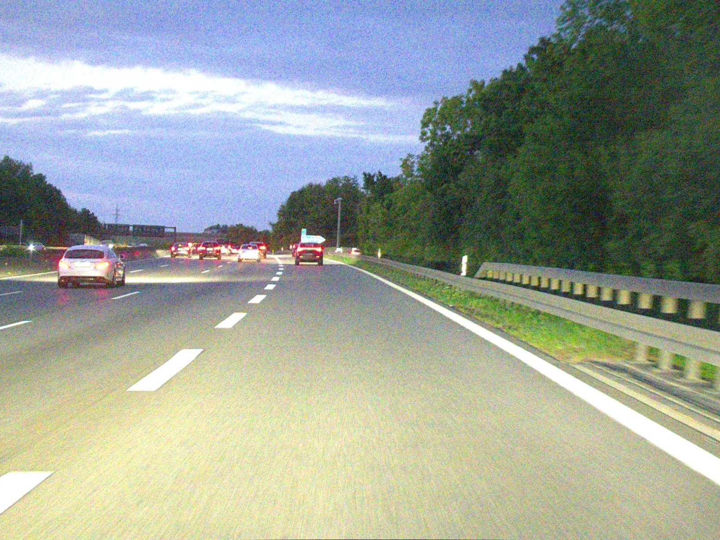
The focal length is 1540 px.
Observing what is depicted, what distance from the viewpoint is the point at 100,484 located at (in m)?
9.80

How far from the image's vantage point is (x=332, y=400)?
49.5ft

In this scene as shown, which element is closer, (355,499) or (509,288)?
(355,499)

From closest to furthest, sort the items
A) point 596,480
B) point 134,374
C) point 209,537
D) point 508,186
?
point 209,537
point 596,480
point 134,374
point 508,186

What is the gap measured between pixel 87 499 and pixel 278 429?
3528 mm

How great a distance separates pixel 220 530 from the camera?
823cm

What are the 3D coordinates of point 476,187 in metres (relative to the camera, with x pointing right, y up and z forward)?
(5.14, 3.61, 68.18)

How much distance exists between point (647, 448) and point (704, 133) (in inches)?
838

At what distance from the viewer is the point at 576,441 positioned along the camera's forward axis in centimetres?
1211

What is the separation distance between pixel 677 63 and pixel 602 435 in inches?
936

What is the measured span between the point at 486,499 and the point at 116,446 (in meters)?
3.47

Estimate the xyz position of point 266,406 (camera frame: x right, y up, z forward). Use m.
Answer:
(-0.88, -1.27, 14.50)

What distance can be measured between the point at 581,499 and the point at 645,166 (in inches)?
999

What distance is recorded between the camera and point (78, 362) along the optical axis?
63.6 ft

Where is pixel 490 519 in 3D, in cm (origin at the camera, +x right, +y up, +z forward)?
(73, -139, 863)

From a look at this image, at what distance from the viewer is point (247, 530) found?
823 centimetres

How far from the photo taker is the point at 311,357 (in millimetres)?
20590

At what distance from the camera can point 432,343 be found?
2372 cm

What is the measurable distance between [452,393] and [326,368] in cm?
332

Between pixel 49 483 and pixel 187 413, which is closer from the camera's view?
pixel 49 483

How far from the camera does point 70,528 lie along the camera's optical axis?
8.29 metres

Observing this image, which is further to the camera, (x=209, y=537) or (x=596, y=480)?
(x=596, y=480)

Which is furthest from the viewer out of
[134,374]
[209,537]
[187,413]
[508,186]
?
[508,186]
